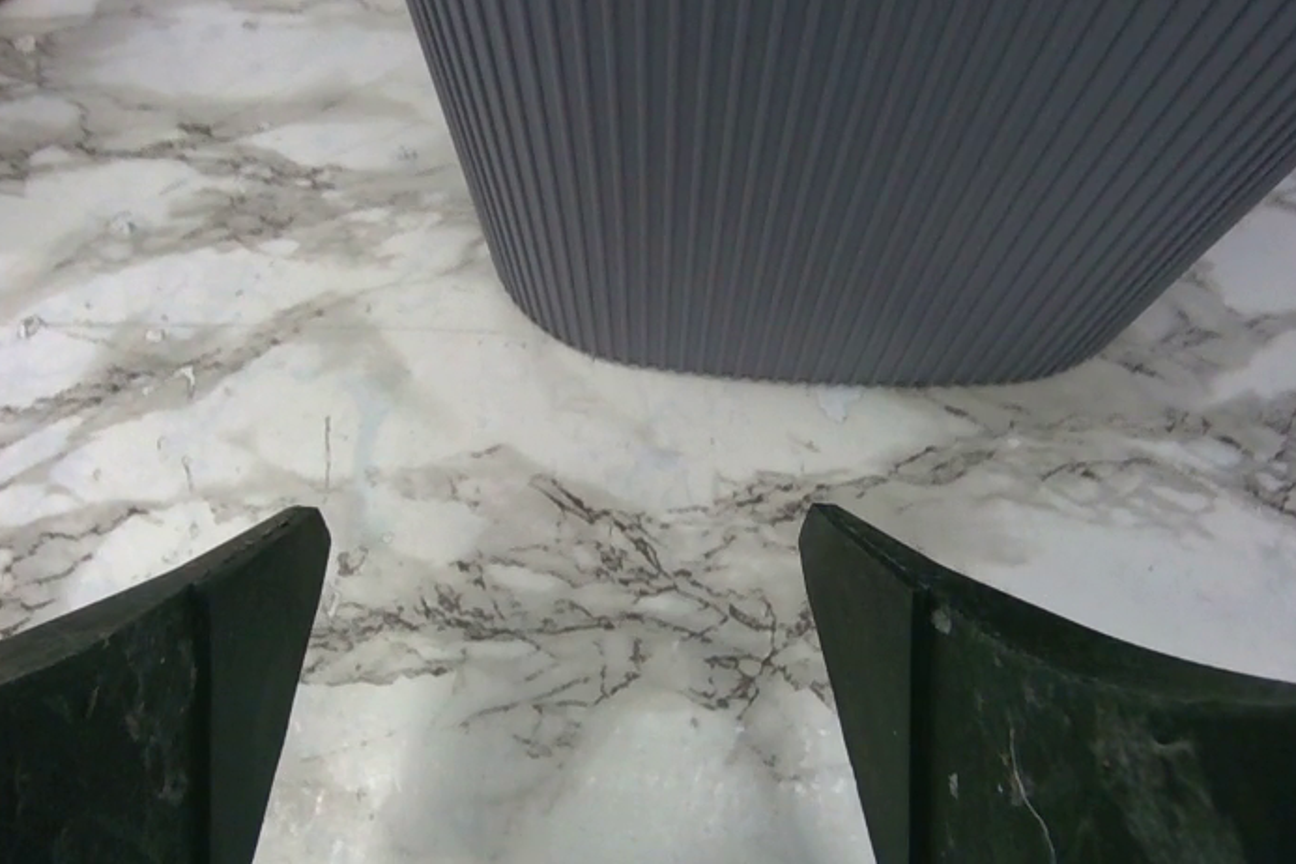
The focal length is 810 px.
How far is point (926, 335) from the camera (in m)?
0.20
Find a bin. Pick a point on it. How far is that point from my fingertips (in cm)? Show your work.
Where the fingertips would meet: at (557, 520), depth ≈ 14.9 cm
Bin: at (919, 154), depth ≈ 14.6 cm
Ahead = object depth − fingertip depth = 14.6 − 14.9 = -0.3 cm
Right of the fingertips ≈ 6.6 cm
Down from the fingertips ≈ -6.7 cm
Distance = √(ahead² + right² + down²) = √((-0.3)² + 6.6² + (-6.7)²) = 9.4 cm
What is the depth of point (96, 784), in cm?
8.1
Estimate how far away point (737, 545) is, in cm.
20.5
